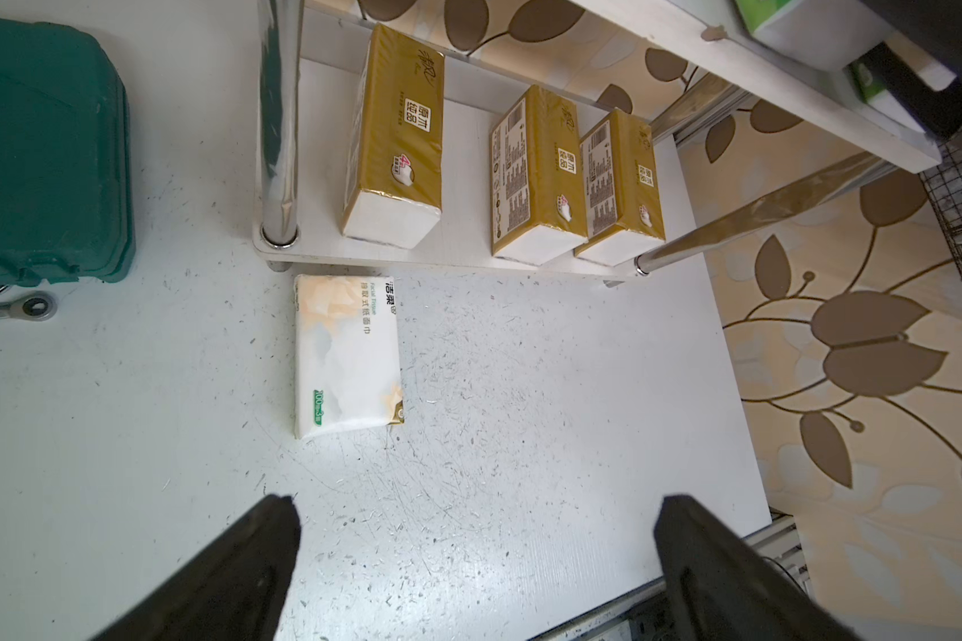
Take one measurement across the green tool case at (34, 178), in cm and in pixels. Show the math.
Actual span: about 18.8 cm
Endpoints: (34, 24), (34, 285)
Span in pixels = 285 - 24 = 261 px
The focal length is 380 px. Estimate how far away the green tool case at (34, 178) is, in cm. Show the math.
Distance from the camera = focal length * actual span / span in pixels = 380 * 18.8 / 261 = 27.4 cm
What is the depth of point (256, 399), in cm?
34.6
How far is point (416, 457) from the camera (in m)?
0.40
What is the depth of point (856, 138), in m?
0.26
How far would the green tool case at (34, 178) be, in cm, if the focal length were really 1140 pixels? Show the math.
Distance from the camera = focal length * actual span / span in pixels = 1140 * 18.8 / 261 = 82.1 cm
